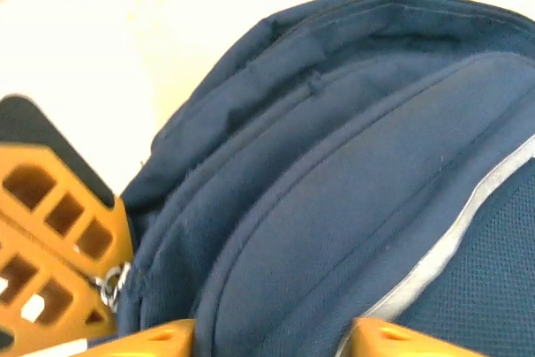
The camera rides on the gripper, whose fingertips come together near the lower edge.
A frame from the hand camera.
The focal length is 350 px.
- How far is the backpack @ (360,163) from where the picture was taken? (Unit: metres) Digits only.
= 0.110
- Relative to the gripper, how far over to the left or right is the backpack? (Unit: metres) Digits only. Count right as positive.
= +0.025
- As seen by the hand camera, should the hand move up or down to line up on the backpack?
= up
